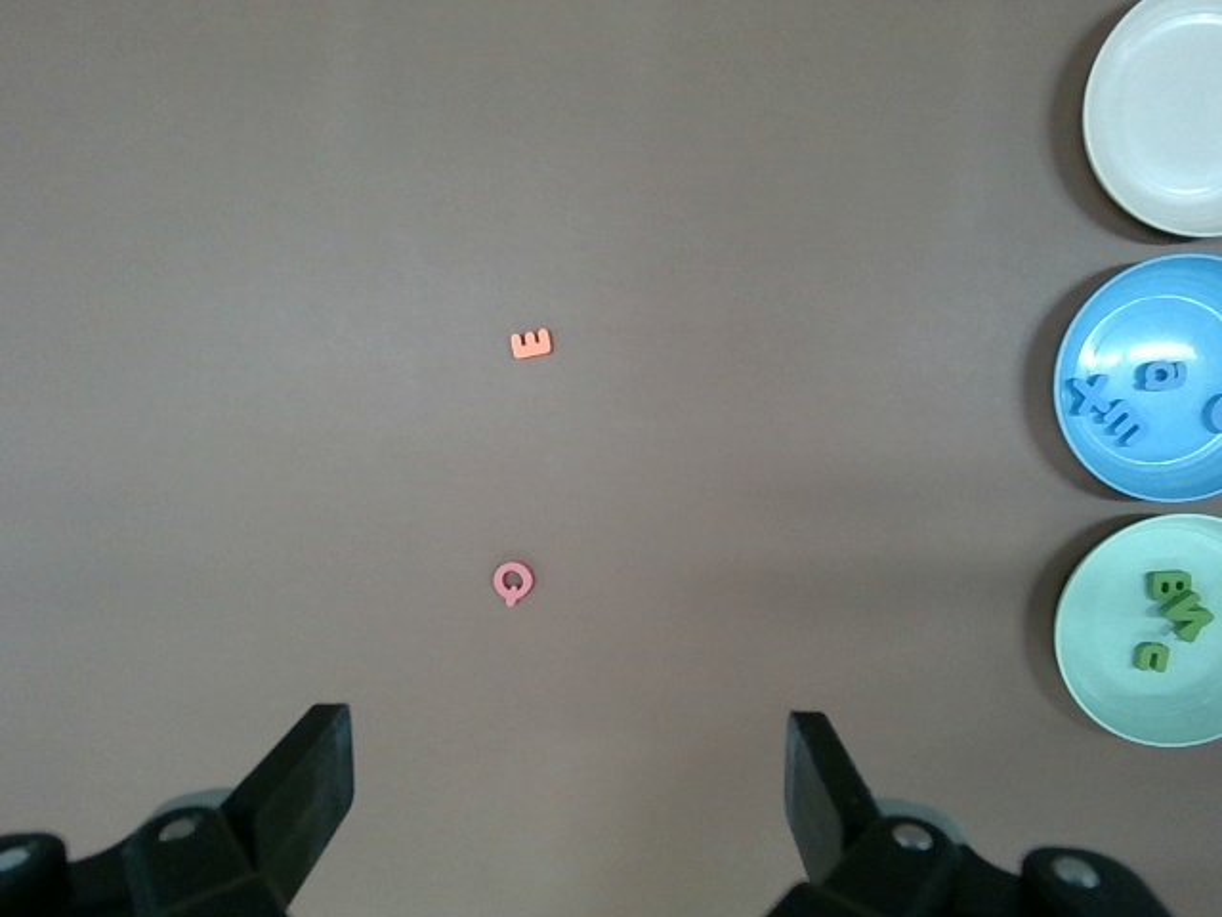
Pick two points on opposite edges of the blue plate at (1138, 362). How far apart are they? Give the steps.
Real size: about 18.6 cm
Opposite edges: (1137, 266), (1137, 497)
Size in the image = 497 - 266 = 231 px
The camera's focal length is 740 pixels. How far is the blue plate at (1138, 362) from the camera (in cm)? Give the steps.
Distance from the camera = focal length * real size / size in the image = 740 * 18.6 / 231 = 59.6 cm
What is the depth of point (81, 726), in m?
0.672
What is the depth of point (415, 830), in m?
0.671
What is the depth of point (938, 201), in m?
0.603
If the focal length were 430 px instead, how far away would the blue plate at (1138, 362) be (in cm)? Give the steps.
Distance from the camera = focal length * real size / size in the image = 430 * 18.6 / 231 = 34.6 cm
